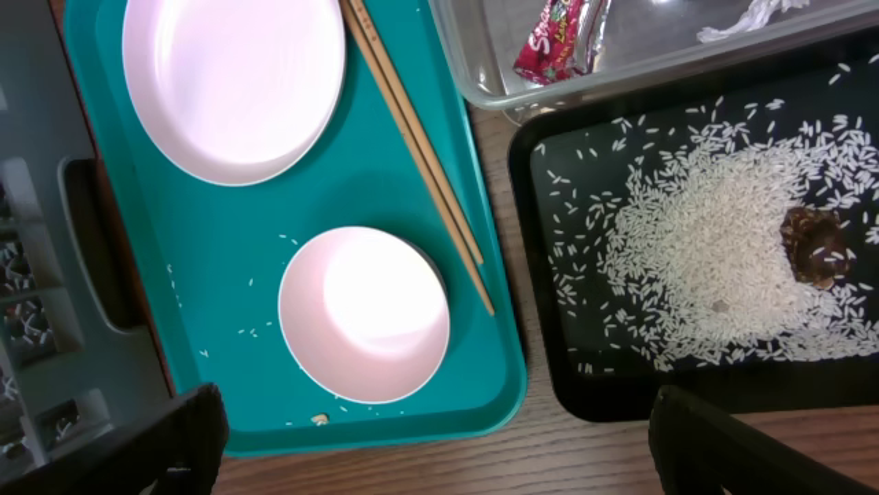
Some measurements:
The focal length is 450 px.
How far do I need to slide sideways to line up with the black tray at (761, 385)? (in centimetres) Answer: 19.7cm right
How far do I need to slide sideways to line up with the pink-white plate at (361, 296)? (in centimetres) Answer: 5.7cm left
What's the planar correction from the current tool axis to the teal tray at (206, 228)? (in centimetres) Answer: 19.0cm left, 6.8cm down
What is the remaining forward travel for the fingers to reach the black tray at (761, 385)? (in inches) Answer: 5.5in
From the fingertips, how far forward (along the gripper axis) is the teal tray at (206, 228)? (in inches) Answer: 10.4in
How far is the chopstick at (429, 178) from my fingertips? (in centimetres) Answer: 22.6cm
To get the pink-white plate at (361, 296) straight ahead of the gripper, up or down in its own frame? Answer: down
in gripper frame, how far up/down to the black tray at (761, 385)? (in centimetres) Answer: 11.8cm down
